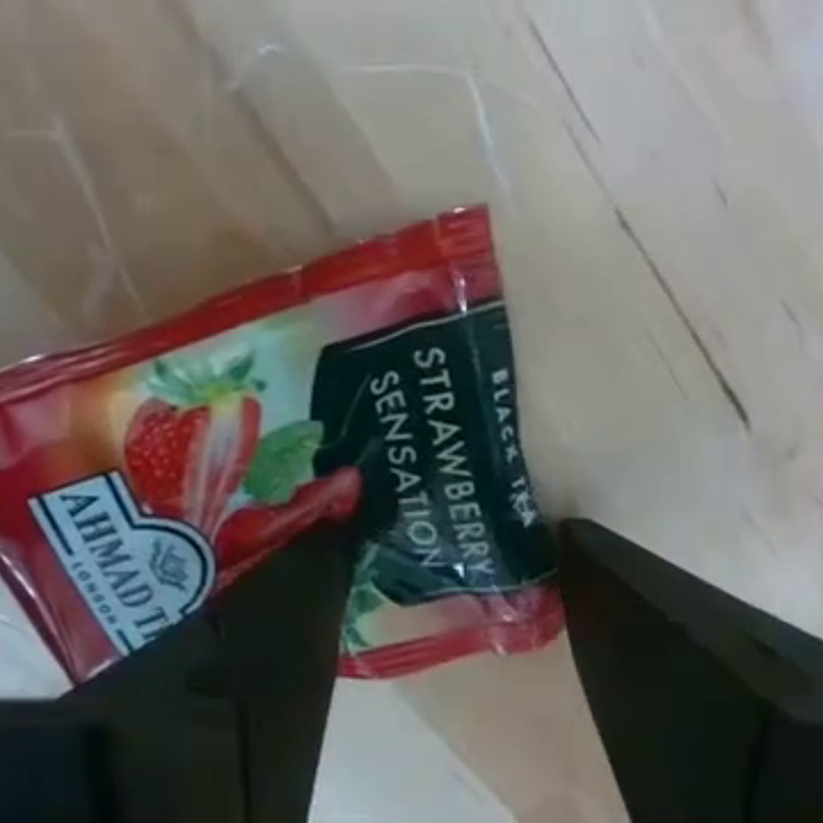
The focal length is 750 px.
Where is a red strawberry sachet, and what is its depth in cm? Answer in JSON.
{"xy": [149, 453], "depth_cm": 8.9}
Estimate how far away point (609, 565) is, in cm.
8.9
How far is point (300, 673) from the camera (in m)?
0.079
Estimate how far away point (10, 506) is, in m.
0.091
